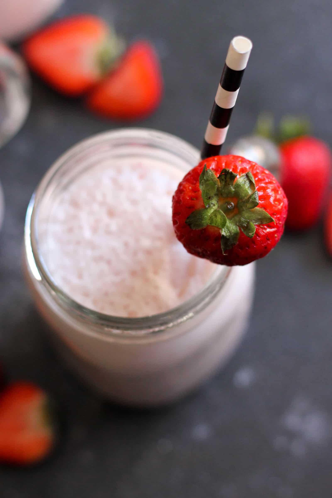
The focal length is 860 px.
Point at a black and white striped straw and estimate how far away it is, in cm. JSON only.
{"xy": [226, 96], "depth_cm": 27.1}
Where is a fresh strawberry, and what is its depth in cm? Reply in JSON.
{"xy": [229, 210], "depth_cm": 27.1}
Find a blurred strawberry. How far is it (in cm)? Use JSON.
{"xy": [72, 53], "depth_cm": 42.9}
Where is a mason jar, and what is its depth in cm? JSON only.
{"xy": [143, 339], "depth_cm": 31.2}
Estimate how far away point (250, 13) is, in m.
0.442
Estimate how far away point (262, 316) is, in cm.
41.0
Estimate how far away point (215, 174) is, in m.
0.272
